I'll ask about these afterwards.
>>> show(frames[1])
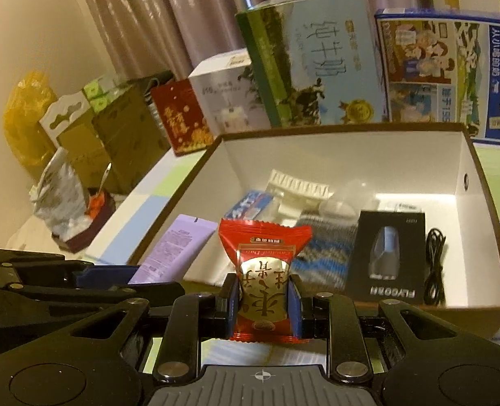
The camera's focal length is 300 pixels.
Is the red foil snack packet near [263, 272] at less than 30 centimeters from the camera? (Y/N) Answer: Y
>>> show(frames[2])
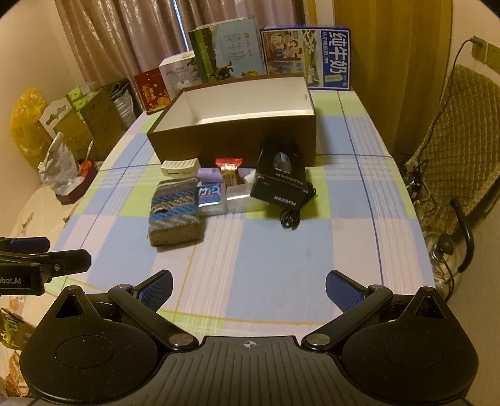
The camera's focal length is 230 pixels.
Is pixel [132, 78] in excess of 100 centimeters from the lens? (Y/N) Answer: Y
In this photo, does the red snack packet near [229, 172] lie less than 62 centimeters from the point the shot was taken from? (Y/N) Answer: Y
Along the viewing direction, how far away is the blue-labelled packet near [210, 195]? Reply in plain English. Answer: 41.1 centimeters.
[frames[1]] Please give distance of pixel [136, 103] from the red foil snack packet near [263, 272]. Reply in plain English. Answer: I'd say 139.3 centimeters.
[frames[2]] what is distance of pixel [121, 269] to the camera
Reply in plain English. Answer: It's 37.2 centimeters away.
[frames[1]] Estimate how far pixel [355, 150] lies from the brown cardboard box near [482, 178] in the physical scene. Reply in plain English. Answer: 17.5 centimeters or so.
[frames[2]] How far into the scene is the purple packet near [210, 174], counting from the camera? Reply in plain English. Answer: Depth: 46.0 centimeters.
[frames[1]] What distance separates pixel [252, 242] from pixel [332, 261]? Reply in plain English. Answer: Approximately 21.0 centimeters.
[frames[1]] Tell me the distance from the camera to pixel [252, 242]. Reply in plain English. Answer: Depth: 14.5 centimeters.
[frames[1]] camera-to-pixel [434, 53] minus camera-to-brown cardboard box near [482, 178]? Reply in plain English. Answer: Looks like 13.7 centimeters.
